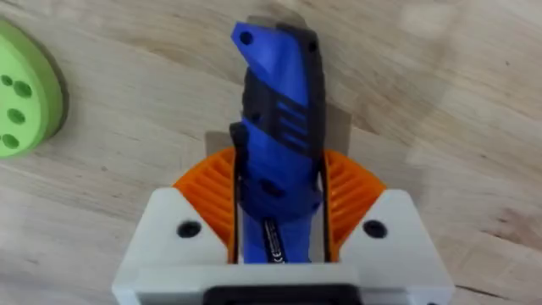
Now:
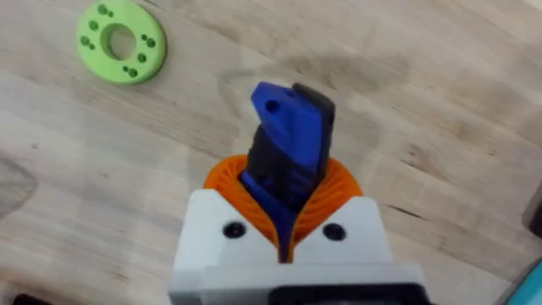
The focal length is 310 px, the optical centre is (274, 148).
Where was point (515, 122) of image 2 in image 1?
out of view
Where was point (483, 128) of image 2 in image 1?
out of view
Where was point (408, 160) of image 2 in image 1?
[495, 229]
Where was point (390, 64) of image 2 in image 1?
[487, 84]
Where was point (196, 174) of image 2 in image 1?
hidden
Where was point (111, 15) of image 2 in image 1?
out of view
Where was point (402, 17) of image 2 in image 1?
out of view
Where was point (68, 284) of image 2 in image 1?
out of view
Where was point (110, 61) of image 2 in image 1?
out of view
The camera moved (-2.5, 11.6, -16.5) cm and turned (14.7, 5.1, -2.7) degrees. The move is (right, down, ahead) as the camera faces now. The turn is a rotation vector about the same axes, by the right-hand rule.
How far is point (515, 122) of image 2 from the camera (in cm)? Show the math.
In image 1: out of view, so can't triangulate
Depth by eye: about 38.9 cm
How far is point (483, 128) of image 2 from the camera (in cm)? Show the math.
In image 1: out of view, so can't triangulate
Depth by eye: about 38.9 cm
